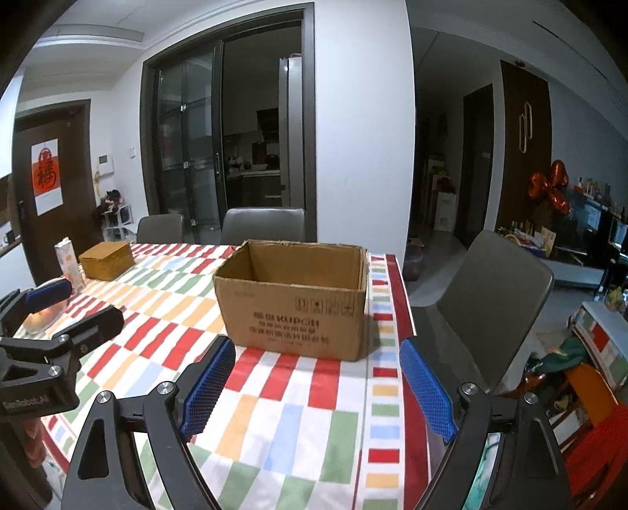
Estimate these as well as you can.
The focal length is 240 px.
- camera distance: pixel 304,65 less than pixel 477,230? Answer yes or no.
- Yes.
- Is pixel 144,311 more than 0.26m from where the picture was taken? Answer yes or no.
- Yes.
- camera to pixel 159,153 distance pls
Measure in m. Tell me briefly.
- Close to 1.610m.
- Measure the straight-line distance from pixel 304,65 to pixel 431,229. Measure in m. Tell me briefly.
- 2.969m or so.
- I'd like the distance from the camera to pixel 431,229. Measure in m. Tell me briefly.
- It's about 3.352m away.
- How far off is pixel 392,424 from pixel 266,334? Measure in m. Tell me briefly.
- Close to 0.243m.
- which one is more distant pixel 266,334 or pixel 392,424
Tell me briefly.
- Pixel 266,334 is more distant.
